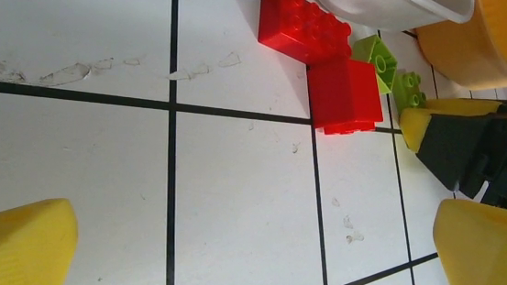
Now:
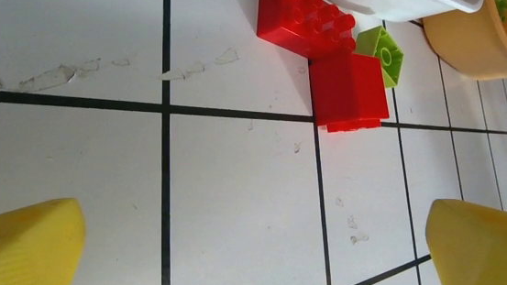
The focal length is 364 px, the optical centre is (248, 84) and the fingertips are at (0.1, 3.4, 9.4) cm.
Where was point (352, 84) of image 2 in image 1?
[348, 88]
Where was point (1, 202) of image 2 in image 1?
[21, 187]
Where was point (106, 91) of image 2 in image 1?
[118, 88]
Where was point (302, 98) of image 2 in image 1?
[300, 101]
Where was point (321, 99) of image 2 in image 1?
[318, 102]
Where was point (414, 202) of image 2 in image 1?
[408, 204]
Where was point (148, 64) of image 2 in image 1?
[156, 64]
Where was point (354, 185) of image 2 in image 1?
[349, 186]
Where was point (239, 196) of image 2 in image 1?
[240, 192]
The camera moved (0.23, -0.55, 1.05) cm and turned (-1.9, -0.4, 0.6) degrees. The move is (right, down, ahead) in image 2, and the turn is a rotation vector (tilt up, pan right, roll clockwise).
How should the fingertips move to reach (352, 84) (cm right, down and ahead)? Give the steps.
Same point in image 1: (348, 88)
Lens distortion: small
Corrected for the turn = (348, 88) rotated by (1.9, 0.4, -0.6) degrees = (351, 75)
Parallax in y = 75 - 84 = -9 px, too small to triangulate
Estimated depth ~ 20.4 cm
Right of the camera = (x - centre x) * depth / focal length = (352 - 248) * 20.4 / 364 = 5.8 cm
Down from the camera = (y - centre y) * depth / focal length = (84 - 84) * 20.4 / 364 = 0.0 cm
From the fingertips = (right, down, depth) - fingertips = (5.8, 0.0, 20.4) - (0.1, 3.4, 9.4) = (5.7, -3.4, 11.0) cm
Between the fingers? no
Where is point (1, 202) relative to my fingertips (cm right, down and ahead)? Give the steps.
Same point in image 1: (21, 187)
Lens distortion: small
Corrected for the turn = (21, 187) rotated by (1.9, 0.4, -0.6) degrees = (28, 176)
Parallax in x = 28 - 1 = 27 px
Pixels from centre = 28 - 248 = -220 px
Depth = (focal length * move right - pixels from centre * move ahead) / parallax = (364 * 0.23 - (-220) * 1.05) / 27 = (83.72 - (-231)) / 27 = 314.72 / 27 = 11.7 cm
Right of the camera ~ -8.1 cm
Down from the camera ~ 3.8 cm
From the fingertips = (right, down, depth) - fingertips = (-8.1, 3.8, 11.7) - (0.1, 3.4, 9.4) = (-8.2, 0.4, 2.3) cm
Between the fingers? no
